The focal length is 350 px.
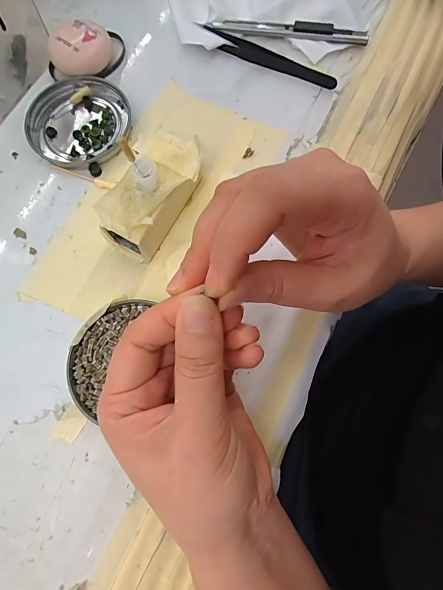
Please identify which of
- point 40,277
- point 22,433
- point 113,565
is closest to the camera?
point 113,565

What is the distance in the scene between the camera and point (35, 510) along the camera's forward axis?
0.682 feet

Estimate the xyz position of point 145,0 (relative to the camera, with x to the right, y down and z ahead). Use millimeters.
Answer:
(-66, -256, 304)

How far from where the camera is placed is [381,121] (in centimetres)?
26.8

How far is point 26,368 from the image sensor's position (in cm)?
23.0

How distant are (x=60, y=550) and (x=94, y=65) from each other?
1.101 ft

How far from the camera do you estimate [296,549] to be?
0.189 metres

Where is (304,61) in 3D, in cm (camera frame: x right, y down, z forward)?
(6.9, -19.4, 29.0)

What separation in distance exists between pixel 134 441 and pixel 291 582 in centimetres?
10.9

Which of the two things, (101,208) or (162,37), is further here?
(162,37)

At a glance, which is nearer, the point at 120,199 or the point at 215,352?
the point at 215,352

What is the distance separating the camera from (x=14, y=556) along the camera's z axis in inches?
7.90

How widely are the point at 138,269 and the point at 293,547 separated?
0.189m

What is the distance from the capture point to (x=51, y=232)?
255 mm

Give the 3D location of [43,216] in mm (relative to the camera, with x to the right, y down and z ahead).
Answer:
(-132, -58, 258)

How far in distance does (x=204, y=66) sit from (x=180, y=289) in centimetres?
23.1

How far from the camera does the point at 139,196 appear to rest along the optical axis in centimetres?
22.2

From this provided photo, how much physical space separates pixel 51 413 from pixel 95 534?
75 mm

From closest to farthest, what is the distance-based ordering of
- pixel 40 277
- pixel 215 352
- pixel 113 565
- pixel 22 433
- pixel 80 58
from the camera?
pixel 215 352, pixel 113 565, pixel 22 433, pixel 40 277, pixel 80 58

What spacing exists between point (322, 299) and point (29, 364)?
0.192 m

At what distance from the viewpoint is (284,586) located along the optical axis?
0.553 feet

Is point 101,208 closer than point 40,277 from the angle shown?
Yes

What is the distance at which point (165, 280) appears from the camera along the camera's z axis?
241 millimetres
